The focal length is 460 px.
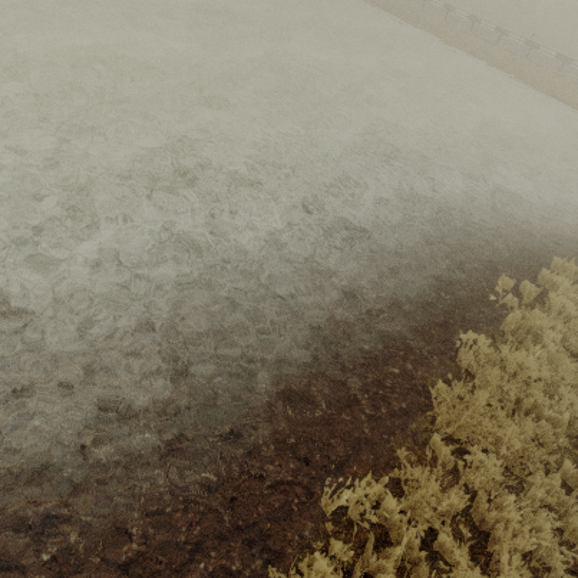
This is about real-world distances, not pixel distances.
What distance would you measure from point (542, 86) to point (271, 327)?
19.5 m

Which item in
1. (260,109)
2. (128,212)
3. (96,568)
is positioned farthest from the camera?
(260,109)

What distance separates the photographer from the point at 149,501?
4.33 meters

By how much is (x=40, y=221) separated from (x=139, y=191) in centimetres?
152

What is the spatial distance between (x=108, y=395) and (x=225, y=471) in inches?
55.4

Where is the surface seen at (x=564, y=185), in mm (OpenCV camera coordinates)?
(7554, -2824, 11582)

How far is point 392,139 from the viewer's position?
37.4ft

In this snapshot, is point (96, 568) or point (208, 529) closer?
point (96, 568)

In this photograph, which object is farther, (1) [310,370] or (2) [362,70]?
(2) [362,70]

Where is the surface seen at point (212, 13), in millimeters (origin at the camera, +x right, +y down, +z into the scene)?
(-2947, -10734, 16915)

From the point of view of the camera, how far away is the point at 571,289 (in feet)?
23.2

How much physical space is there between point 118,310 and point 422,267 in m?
4.59

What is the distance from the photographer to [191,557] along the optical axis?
408cm

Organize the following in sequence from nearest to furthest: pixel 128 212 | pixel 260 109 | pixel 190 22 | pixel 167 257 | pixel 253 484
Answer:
1. pixel 253 484
2. pixel 167 257
3. pixel 128 212
4. pixel 260 109
5. pixel 190 22

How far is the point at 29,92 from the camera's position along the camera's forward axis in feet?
31.0

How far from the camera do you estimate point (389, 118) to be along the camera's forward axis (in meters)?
12.6

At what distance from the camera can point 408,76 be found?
54.3 ft

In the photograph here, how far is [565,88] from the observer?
759 inches

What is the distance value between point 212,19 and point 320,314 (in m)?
14.9

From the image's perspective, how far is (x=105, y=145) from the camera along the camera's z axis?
27.8ft

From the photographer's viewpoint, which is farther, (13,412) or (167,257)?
(167,257)

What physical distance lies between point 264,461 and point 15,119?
7.71 m

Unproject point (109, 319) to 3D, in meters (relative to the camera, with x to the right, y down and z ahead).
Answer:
(-2.03, 0.30, 5.64)
